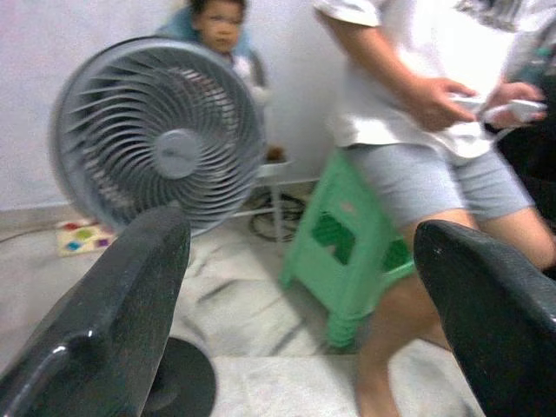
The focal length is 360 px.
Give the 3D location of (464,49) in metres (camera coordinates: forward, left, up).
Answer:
(0.725, -0.381, 0.330)

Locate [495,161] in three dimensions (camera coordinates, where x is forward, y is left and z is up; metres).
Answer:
(0.829, -0.508, 0.114)

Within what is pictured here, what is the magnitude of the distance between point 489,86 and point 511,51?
0.107 m

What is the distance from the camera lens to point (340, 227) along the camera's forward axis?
1.064 m

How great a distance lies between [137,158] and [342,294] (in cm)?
72.9

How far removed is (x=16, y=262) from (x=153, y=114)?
0.954 metres

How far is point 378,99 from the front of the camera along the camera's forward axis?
75.1cm

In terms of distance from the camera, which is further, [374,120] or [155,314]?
[374,120]

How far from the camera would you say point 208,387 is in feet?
2.798

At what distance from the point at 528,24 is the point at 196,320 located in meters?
1.097

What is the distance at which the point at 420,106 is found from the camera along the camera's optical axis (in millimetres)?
667

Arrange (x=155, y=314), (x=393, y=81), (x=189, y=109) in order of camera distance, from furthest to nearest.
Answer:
1. (x=393, y=81)
2. (x=189, y=109)
3. (x=155, y=314)

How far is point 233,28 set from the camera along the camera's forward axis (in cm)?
100.5

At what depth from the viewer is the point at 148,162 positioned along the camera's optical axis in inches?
17.20

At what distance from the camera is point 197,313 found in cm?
104.6

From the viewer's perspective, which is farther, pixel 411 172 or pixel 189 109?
pixel 411 172

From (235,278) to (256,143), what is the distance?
2.567 feet

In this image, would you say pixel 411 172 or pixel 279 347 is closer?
pixel 411 172

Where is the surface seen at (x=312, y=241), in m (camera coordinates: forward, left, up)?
(1.092, -0.099, -0.098)

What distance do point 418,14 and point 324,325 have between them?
0.869 metres

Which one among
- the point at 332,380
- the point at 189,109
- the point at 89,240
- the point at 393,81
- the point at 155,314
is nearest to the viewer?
the point at 155,314

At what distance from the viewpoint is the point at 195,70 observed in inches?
16.74

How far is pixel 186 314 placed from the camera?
40.69 inches
